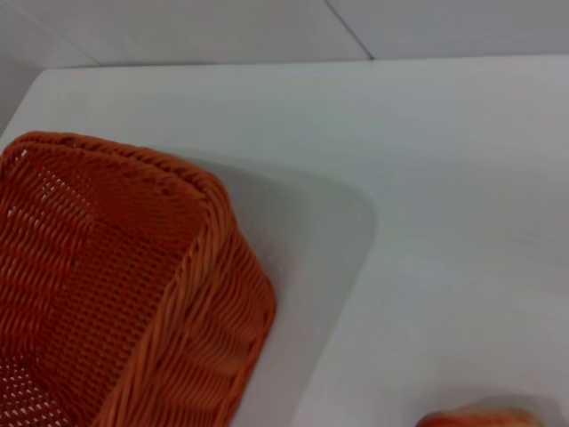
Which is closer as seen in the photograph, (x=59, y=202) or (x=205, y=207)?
(x=205, y=207)

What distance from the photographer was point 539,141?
260mm

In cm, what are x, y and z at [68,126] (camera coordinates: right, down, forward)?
(-24.8, -9.9, 60.8)

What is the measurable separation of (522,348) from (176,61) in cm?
40.2

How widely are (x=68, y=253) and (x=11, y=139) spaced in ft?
1.110

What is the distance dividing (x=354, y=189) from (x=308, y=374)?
108 mm

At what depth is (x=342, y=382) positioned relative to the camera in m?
0.268

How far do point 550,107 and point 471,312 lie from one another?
10.8 centimetres

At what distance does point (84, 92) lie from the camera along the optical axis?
0.622m

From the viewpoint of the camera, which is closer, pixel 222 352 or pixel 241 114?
pixel 222 352

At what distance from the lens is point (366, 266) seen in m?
0.288

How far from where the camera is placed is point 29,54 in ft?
2.275

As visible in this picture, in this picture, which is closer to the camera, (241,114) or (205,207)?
(205,207)

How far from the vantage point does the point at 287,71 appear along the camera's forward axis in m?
0.406

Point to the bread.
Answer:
(484, 418)

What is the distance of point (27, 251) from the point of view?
0.432m

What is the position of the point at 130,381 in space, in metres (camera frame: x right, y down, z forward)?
(-0.065, 0.068, 0.221)

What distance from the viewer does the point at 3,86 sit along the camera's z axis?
925 mm
